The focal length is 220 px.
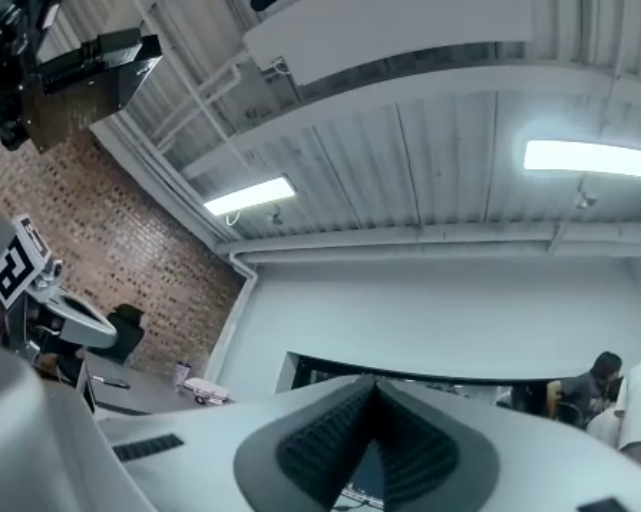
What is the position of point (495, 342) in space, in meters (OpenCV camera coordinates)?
(1.505, 0.775, 1.419)

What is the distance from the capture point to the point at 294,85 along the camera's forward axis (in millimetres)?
1395

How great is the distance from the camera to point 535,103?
0.809m

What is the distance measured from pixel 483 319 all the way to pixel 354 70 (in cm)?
228.3

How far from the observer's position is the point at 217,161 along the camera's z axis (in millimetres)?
1928

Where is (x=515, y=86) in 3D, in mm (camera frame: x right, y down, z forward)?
(954, -937, 675)

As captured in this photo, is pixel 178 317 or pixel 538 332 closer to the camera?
pixel 538 332

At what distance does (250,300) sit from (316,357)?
135.0 centimetres

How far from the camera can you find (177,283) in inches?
100.18

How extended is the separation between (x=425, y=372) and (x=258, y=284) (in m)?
2.457

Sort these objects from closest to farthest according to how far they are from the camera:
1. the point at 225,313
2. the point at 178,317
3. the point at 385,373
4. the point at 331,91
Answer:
the point at 331,91
the point at 385,373
the point at 178,317
the point at 225,313

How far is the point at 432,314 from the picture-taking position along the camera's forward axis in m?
1.856

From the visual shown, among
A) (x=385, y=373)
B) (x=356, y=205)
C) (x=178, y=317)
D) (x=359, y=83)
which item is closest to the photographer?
(x=359, y=83)

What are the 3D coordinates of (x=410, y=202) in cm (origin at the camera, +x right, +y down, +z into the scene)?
(86.0, -53.1, 195.0)

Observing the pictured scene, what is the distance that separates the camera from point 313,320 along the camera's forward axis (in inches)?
97.23

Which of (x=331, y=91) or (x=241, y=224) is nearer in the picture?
(x=331, y=91)

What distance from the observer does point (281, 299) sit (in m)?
2.842

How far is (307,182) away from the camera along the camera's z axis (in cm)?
218.0

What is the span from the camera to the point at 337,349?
2149 millimetres

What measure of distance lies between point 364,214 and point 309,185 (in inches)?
26.02

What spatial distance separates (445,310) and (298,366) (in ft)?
5.847

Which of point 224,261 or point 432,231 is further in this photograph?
point 224,261

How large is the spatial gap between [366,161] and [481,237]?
3.782 ft
